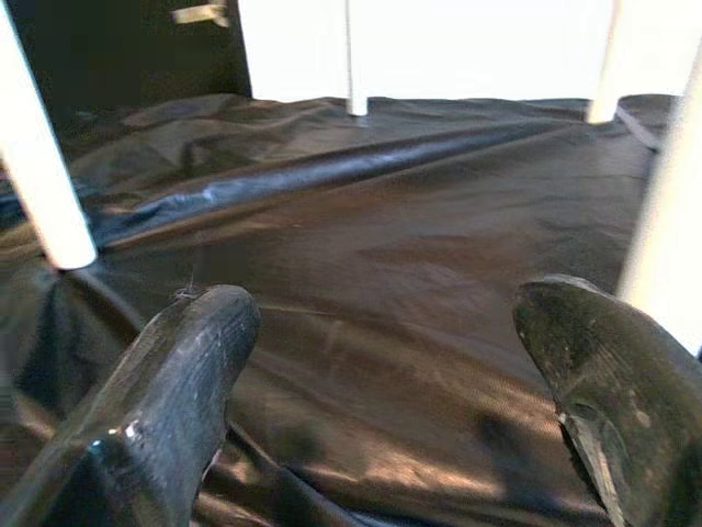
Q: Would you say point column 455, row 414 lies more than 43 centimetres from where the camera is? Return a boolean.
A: false
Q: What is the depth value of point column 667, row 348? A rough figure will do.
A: The depth is 6 centimetres.
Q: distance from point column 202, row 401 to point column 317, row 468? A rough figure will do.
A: My estimate is 11 centimetres.
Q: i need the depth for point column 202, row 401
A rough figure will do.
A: It's about 7 centimetres away.
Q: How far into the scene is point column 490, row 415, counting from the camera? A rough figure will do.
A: 18 centimetres or so.
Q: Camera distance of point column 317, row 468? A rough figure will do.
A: Depth: 17 centimetres.
